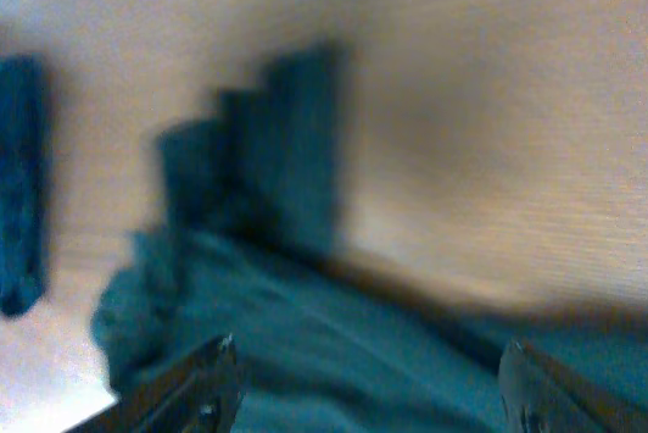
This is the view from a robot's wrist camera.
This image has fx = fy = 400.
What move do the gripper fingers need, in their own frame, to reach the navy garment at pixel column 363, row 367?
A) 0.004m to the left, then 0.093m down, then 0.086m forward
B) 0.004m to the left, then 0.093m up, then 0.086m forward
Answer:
A)
